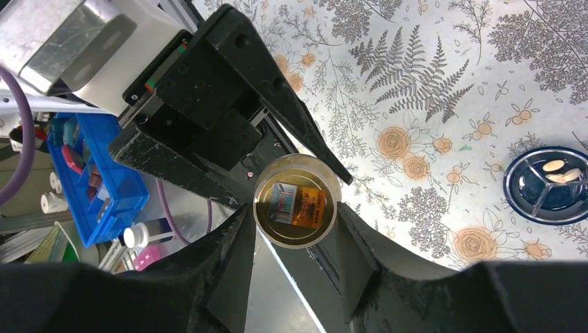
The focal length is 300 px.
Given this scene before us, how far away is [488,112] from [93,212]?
854 mm

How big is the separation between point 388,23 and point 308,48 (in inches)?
4.63

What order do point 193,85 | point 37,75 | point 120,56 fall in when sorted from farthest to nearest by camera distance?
point 193,85 → point 120,56 → point 37,75

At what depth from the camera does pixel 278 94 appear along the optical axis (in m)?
0.174

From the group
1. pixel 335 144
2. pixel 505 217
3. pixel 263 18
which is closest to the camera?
pixel 505 217

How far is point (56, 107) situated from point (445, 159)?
0.480 metres

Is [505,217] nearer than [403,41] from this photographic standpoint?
Yes

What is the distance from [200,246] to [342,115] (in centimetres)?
34.9

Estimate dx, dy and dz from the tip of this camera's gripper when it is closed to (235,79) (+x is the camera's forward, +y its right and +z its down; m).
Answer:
(0.030, -0.036, -0.072)

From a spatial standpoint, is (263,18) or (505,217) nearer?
(505,217)

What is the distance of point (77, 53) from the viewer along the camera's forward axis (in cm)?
10.4

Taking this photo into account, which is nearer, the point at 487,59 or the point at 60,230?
the point at 487,59

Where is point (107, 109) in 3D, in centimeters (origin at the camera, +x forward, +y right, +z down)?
(15.6, -9.9, -3.1)

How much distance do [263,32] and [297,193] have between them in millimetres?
412

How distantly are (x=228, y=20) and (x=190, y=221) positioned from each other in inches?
20.34

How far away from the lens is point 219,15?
0.148 metres

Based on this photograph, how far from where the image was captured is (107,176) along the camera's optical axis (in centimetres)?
63.5

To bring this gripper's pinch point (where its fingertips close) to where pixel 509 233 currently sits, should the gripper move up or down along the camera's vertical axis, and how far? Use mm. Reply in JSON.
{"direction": "down", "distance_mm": 48}

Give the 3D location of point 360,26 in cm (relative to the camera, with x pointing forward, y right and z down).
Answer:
(39.0, 8.3, -18.7)

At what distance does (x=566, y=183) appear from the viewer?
0.277 metres

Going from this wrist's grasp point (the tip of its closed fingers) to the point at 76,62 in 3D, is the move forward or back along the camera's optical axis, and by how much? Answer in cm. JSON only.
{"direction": "back", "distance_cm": 4.1}

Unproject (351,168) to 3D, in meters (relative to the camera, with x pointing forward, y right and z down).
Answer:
(0.408, 0.074, -0.001)

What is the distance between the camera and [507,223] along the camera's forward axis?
31.3 cm

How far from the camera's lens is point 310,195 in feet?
0.465

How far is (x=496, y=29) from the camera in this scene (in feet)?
1.012

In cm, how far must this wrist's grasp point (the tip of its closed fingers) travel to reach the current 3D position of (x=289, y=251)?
33.6

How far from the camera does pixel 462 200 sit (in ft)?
1.100
